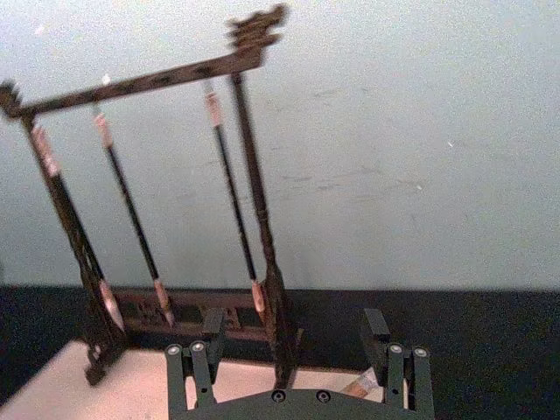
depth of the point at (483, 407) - 321 millimetres.
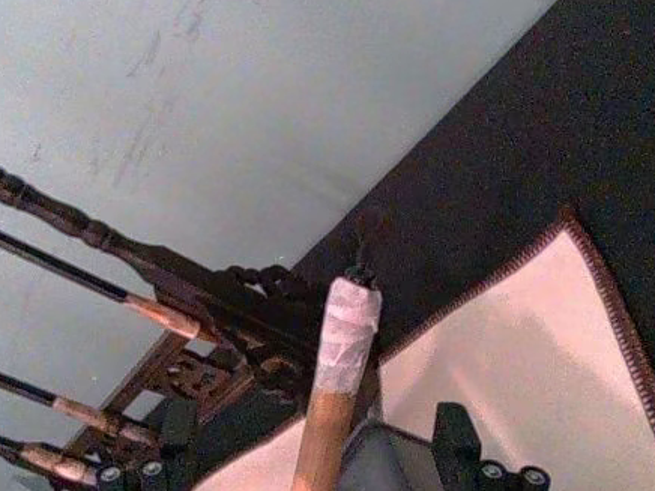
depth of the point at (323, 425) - 173 millimetres.
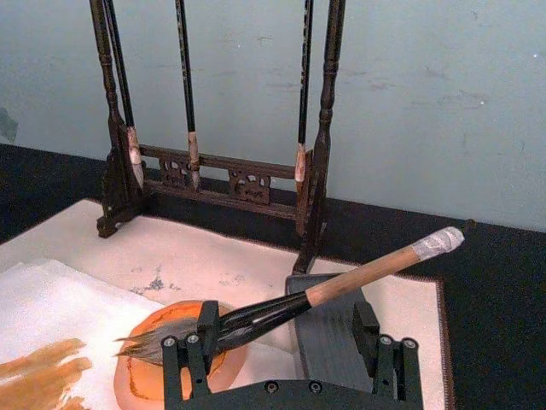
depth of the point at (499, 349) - 274 millimetres.
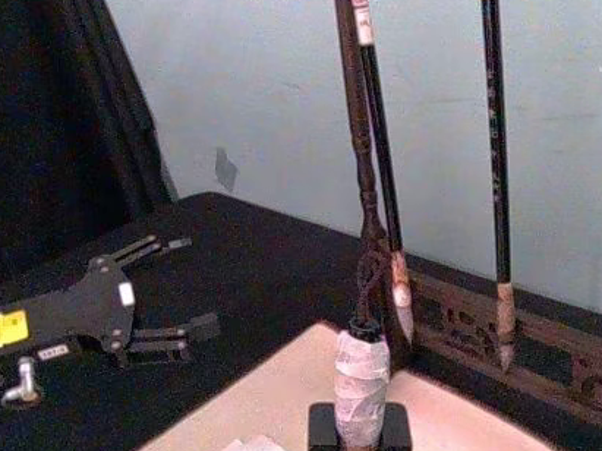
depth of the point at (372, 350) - 137 millimetres.
